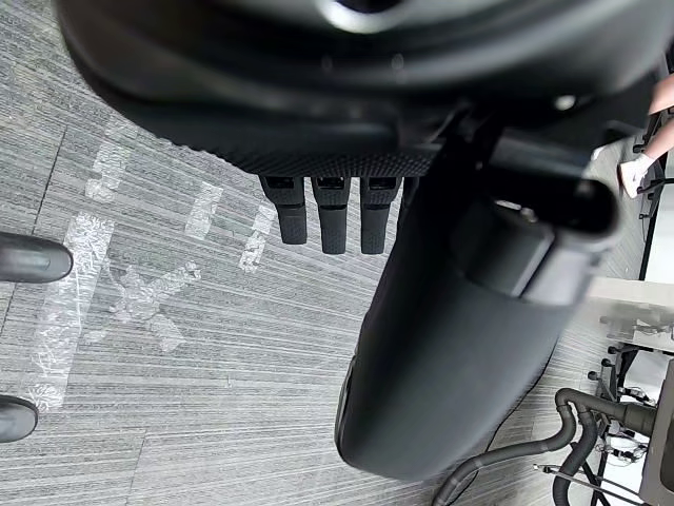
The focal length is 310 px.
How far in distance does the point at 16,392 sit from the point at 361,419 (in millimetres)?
664

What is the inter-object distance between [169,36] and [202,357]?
0.683 meters

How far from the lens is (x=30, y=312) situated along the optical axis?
0.466 meters

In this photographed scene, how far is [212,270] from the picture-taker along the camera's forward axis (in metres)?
0.625

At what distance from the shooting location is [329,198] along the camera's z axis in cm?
13.9

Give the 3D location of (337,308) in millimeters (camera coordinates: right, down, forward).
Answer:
(-38, 104, 823)

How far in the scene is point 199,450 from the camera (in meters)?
0.638

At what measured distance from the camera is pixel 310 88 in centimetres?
4.4

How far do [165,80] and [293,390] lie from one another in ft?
2.611

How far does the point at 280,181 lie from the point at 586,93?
90 mm

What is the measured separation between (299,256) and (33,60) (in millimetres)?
526

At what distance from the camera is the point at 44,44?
0.432 meters

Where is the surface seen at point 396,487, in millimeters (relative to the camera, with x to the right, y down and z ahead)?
(148, 730, 1048)

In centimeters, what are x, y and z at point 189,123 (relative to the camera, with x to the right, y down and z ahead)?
(-2.6, -2.3, 5.0)

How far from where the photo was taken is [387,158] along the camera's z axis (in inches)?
2.46

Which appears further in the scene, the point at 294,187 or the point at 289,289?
the point at 289,289

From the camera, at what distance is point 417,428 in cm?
5.8

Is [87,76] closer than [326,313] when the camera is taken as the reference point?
Yes

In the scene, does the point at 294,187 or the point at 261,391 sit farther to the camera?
the point at 261,391

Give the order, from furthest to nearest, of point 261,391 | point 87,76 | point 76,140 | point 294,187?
point 261,391, point 76,140, point 294,187, point 87,76

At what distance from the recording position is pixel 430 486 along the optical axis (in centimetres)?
115.5

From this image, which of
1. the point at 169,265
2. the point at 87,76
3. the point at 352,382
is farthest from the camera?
the point at 169,265

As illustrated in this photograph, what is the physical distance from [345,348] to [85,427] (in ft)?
1.802
